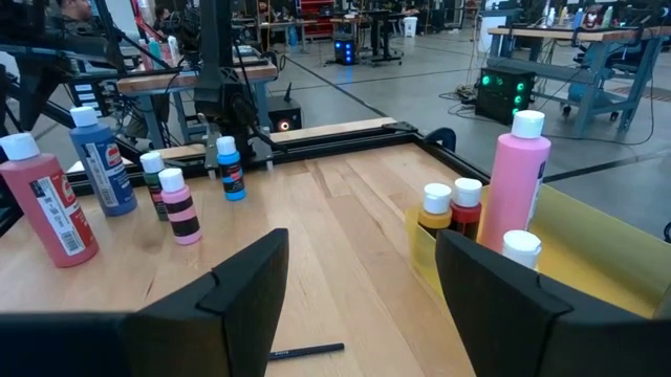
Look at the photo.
Pushing the white cap at <19, 146> from its left side in the image, would it travel toward the edge or the middle of the photo? -> the middle
In standard image coordinates, is the x value of the pink bottle at <34, 174> greater than half the image width? -> no
To spot the white cap at <19, 146> near the beginning of an edge-to-edge sweep of the photo, should the sweep begin at the left or right edge? -> left
